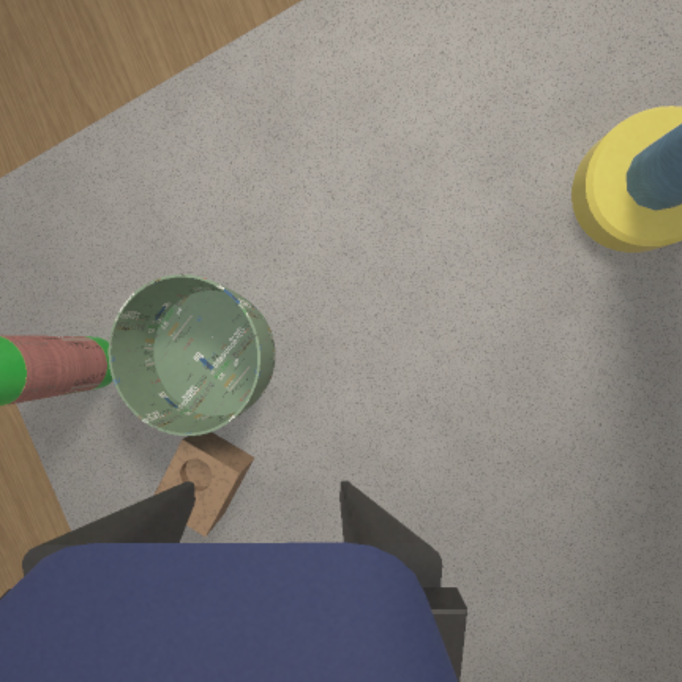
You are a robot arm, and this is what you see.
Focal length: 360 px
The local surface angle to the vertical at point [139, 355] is 3°.
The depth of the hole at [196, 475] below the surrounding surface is 0.009 meters.
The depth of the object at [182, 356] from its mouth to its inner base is 0.051 meters.
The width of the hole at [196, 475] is 0.026 meters.
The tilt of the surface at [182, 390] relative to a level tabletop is 1°.
